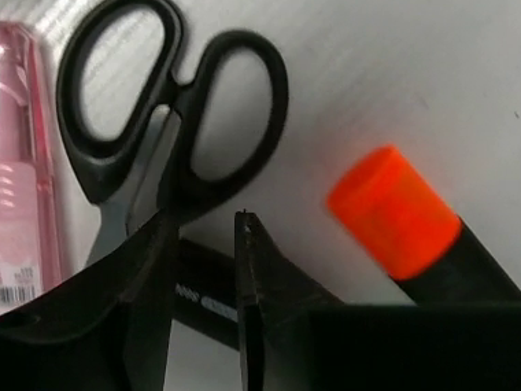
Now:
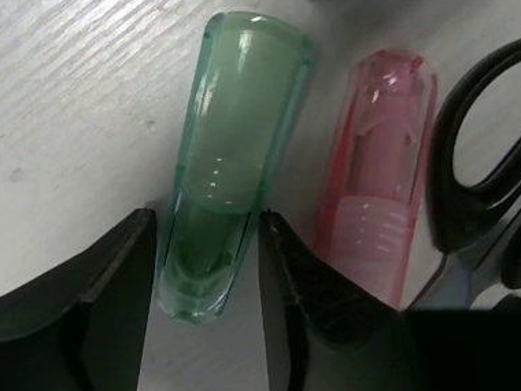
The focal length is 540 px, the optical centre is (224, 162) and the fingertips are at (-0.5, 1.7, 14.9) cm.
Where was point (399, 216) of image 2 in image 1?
[29, 175]
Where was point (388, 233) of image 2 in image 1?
[21, 193]
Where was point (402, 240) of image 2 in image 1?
[36, 198]
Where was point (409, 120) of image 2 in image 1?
[19, 84]
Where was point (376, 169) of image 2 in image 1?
out of view
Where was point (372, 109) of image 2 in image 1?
out of view
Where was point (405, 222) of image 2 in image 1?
[35, 181]
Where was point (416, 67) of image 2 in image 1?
[11, 35]
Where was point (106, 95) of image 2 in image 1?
out of view
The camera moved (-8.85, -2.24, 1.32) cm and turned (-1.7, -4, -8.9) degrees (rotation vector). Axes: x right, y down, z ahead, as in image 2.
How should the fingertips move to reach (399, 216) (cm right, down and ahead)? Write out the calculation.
Match in image 1: (29, 175)
Lens distortion: small
Without the rotation = (29, 175) rotated by (1.7, 4, 8.9) degrees = (72, 132)
Parallax in x = 72 - 399 = -327 px
Pixels from centre = 72 - 224 = -152 px
Depth = (focal length * move right - pixels from centre * move ahead) / parallax = (540 * (-8.85) - (-152) * 1.32) / (-327) = (-4779 - (-200.64)) / (-327) = -4578.36 / (-327) = 14.0 cm
Right of the camera = (x - centre x) * depth / focal length = (399 - 224) * 14.0 / 540 = 4.5 cm
Down from the camera = (y - centre y) * depth / focal length = (216 - 162) * 14.0 / 540 = 1.4 cm
Offset = (right, down, depth) - fingertips = (4.5, 1.4, 14.0) - (-0.5, 1.7, 14.9) = (5.0, -0.3, -0.9) cm
Is that point where the fingertips would close? no
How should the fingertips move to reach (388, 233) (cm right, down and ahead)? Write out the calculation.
Match in image 1: (21, 193)
Lens distortion: small
Without the rotation = (21, 193) rotated by (1.7, 4, 8.9) degrees = (62, 148)
Parallax in x = 62 - 388 = -326 px
Pixels from centre = 62 - 224 = -162 px
Depth = (focal length * move right - pixels from centre * move ahead) / parallax = (540 * (-8.85) - (-162) * 1.32) / (-326) = (-4779 - (-213.84)) / (-326) = -4565.16 / (-326) = 14.0 cm
Right of the camera = (x - centre x) * depth / focal length = (388 - 224) * 14.0 / 540 = 4.3 cm
Down from the camera = (y - centre y) * depth / focal length = (233 - 162) * 14.0 / 540 = 1.8 cm
Offset = (right, down, depth) - fingertips = (4.3, 1.8, 14.0) - (-0.5, 1.7, 14.9) = (4.8, 0.1, -0.9) cm
Is that point where the fingertips would close? maybe
